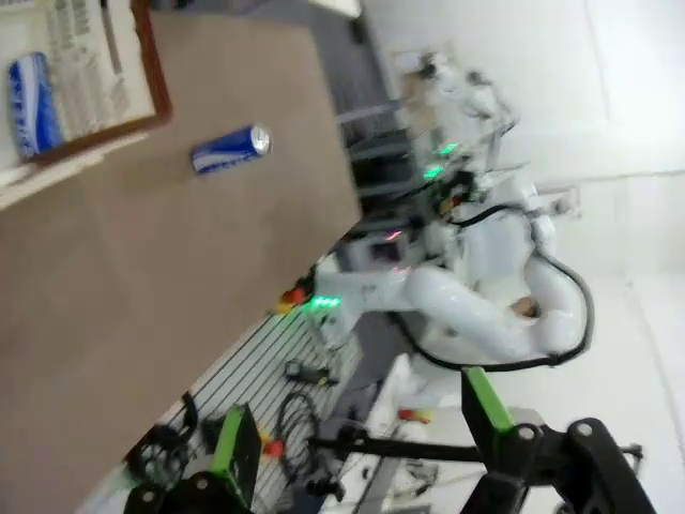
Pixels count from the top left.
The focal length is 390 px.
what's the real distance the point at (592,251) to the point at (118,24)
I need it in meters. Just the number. 4.881
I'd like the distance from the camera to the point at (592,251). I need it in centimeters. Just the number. 391.4
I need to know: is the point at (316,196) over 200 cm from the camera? No
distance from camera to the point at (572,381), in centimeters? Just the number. 279.0
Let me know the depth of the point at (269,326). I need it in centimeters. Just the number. 95.2
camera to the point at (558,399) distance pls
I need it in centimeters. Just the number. 267.7
